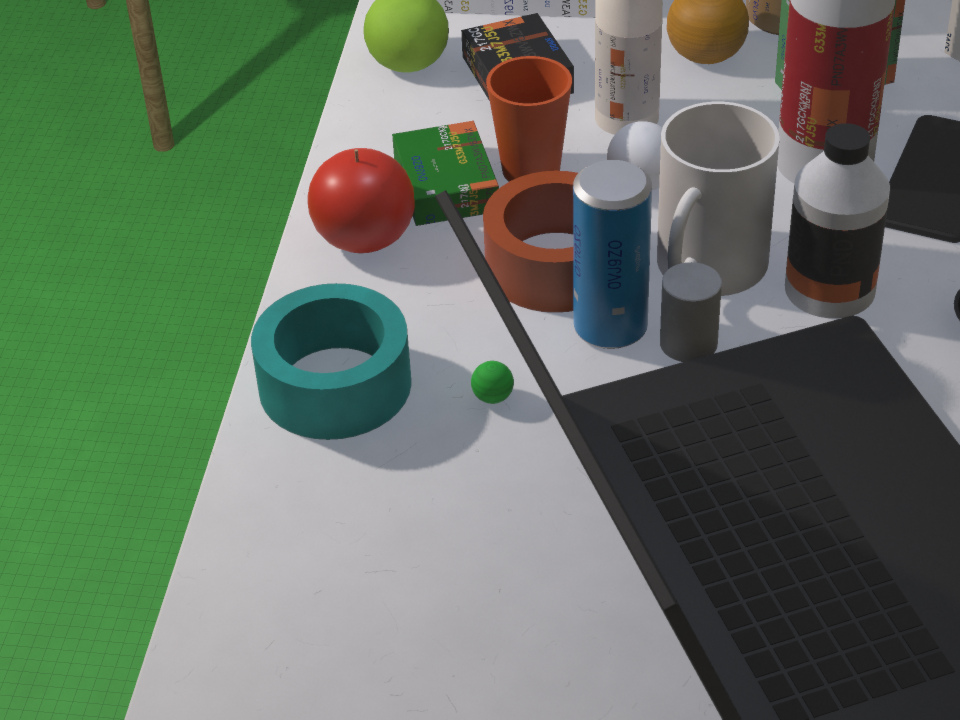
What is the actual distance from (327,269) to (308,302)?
0.103 m

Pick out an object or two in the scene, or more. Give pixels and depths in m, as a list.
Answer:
- mug (716, 200): 1.348 m
- bottle (837, 227): 1.330 m

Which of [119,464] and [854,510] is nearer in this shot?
[854,510]

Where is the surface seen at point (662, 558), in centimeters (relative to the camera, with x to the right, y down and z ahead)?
(11.5, 12.5, 121.3)

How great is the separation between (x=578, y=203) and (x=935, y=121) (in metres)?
0.395

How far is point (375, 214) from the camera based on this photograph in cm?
141.1

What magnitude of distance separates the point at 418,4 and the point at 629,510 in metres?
0.541

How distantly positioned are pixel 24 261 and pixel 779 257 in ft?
4.148

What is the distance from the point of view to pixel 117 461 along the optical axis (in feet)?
7.088

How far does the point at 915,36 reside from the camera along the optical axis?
164.2cm

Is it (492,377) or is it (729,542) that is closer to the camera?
(729,542)

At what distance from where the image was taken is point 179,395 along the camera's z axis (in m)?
2.234

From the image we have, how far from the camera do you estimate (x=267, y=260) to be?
2.405m

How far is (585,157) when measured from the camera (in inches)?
60.45

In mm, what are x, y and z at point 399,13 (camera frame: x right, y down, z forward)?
(-66, -284, 1584)

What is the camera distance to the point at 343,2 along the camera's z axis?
2826 mm

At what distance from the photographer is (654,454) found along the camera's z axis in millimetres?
1279
